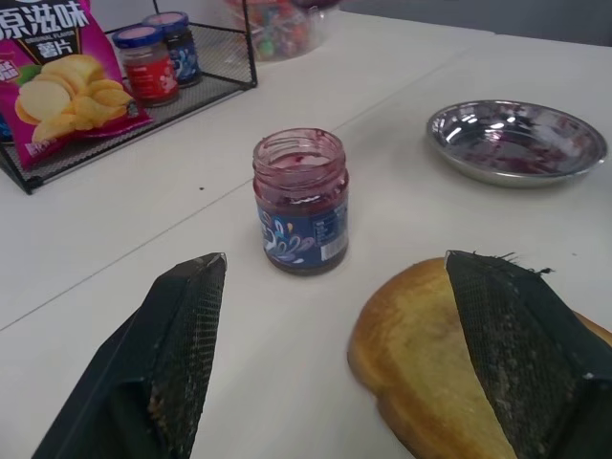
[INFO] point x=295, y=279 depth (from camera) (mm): 244
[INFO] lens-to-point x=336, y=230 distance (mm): 227
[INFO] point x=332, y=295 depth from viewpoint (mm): 234
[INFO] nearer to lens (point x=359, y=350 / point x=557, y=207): point x=359, y=350
